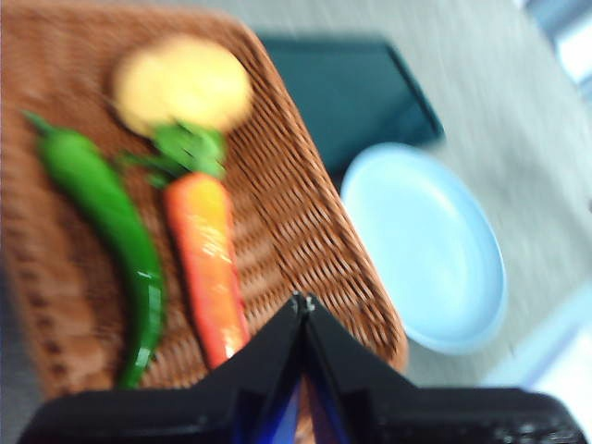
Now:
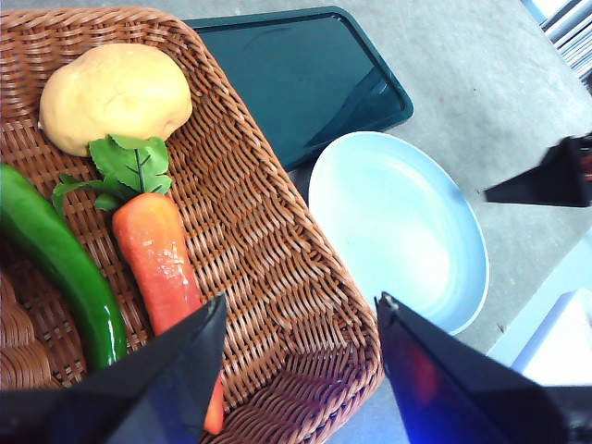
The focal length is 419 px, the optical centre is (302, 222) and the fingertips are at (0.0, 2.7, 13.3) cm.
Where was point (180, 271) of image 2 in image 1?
[222, 249]
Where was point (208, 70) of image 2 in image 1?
[267, 74]
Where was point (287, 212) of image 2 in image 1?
[323, 208]
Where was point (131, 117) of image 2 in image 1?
[195, 105]
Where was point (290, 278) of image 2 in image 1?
[319, 272]
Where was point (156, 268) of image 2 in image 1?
[200, 243]
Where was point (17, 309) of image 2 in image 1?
[71, 263]
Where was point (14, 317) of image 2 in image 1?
[66, 272]
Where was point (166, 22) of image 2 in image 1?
[234, 28]
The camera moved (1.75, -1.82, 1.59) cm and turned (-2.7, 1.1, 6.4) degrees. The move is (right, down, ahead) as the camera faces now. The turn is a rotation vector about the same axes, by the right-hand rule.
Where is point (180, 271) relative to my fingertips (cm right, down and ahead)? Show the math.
In image 1: (222, 249)
Lens distortion: small
Corrected for the turn = (222, 249) rotated by (2.7, -1.1, -6.4) degrees = (216, 239)
Parallax in x = 216 - 180 = 36 px
Pixels from centre = 216 - 302 = -86 px
Depth = (focal length × move right - pixels from centre × move ahead) / parallax = (419 × 1.75 - (-86) × 1.59) / 36 = (733.25 - (-136.74)) / 36 = 869.99 / 36 = 24.2 cm
Right of the camera = (x - centre x) × depth / focal length = (180 - 302) × 24.2 / 419 = -7.0 cm
Down from the camera = (y - centre y) × depth / focal length = (271 - 222) × 24.2 / 419 = 2.8 cm
From the fingertips = (right, down, depth) - fingertips = (-7.0, 2.8, 24.2) - (0.0, 2.7, 13.3) = (-7.0, 0.1, 10.9) cm
Between the fingers? no
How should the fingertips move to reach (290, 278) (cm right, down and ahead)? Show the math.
In image 1: (319, 272)
Lens distortion: small
Corrected for the turn = (319, 272) rotated by (2.7, -1.1, -6.4) degrees = (315, 250)
Parallax in y = 250 - 278 = -28 px
Pixels from centre = 250 - 222 = 28 px
Depth = (focal length × move down - pixels from centre × move ahead) / parallax = (419 × (-1.82) - 28 × 1.59) / (-28) = (-762.58 - 44.52) / (-28) = -807.1 / (-28) = 28.8 cm
Right of the camera = (x - centre x) × depth / focal length = (290 - 302) × 28.8 / 419 = -0.8 cm
Down from the camera = (y - centre y) × depth / focal length = (278 - 222) × 28.8 / 419 = 3.8 cm
From the fingertips = (right, down, depth) - fingertips = (-0.8, 3.8, 28.8) - (0.0, 2.7, 13.3) = (-0.8, 1.1, 15.5) cm
Between the fingers? no
